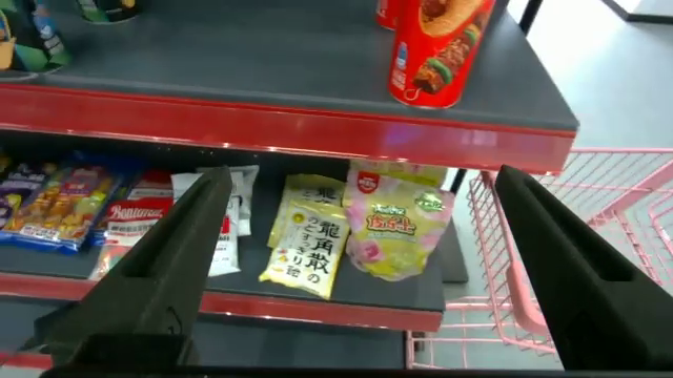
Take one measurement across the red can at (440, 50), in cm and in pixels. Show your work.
Actual span ≈ 6.1 cm
Opposite edges: (394, 43), (474, 56)
Apparent span = √((474 − 394)² + (56 − 43)²) = 81 px
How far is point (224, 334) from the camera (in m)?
0.95
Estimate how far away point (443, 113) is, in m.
0.29
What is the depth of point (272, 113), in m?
0.29
